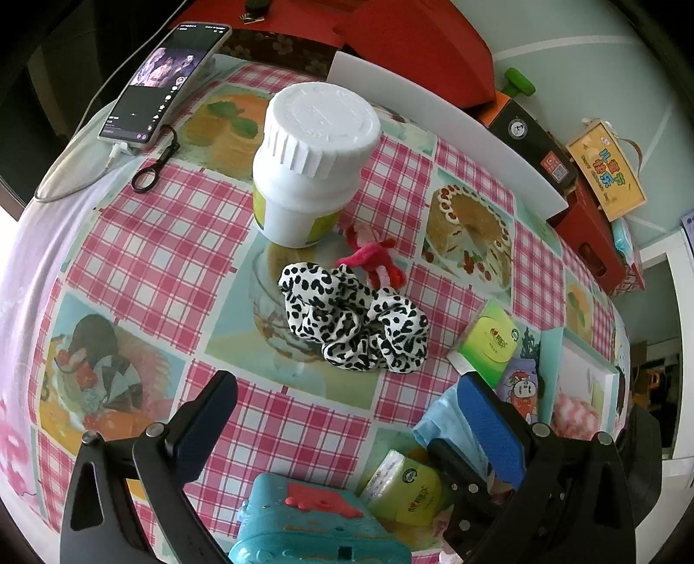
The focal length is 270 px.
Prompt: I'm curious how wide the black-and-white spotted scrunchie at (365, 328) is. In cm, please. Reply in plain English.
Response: The physical width of the black-and-white spotted scrunchie at (365, 328) comes out to 4.9 cm.

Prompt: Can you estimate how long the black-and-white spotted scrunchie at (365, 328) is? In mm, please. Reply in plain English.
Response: The longest side of the black-and-white spotted scrunchie at (365, 328) is approximately 94 mm.

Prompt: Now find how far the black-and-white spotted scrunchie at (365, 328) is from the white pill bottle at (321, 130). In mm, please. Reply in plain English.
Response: The straight-line distance between the white pill bottle at (321, 130) and the black-and-white spotted scrunchie at (365, 328) is 112 mm.

